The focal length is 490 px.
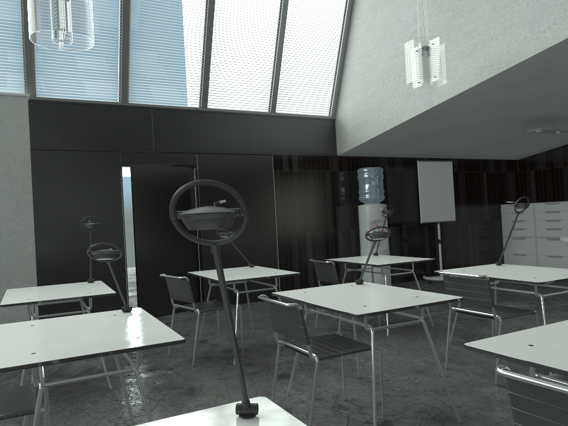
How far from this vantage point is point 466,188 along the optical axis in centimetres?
847

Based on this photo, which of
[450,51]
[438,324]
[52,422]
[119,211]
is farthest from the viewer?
[119,211]

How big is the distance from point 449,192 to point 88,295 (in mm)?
5948

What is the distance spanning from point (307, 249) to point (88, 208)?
9.64 feet

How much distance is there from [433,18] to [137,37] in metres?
3.41

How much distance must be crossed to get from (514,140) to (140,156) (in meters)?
5.58

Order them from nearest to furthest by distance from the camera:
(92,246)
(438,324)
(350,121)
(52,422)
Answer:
(92,246), (52,422), (438,324), (350,121)

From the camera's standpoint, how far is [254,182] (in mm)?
6620

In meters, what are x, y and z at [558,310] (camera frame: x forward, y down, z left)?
(5.19, 1.03, -2.89)

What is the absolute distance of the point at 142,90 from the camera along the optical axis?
5962 millimetres

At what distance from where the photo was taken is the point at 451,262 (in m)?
8.26

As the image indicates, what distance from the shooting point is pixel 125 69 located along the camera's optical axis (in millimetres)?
5761

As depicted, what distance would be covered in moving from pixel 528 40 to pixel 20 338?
15.3ft

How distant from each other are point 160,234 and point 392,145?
3.45 meters

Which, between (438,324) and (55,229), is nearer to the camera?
(438,324)

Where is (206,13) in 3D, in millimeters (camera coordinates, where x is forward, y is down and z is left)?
(6040, -2455, 957)

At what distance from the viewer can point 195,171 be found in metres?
6.27

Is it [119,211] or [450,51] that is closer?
[450,51]

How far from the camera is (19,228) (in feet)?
16.7

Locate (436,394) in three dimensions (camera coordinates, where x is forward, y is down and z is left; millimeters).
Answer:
(3014, 1113, -933)

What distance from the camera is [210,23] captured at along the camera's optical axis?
6062 millimetres

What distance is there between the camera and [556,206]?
311 inches

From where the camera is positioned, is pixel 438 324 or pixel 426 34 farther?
pixel 426 34
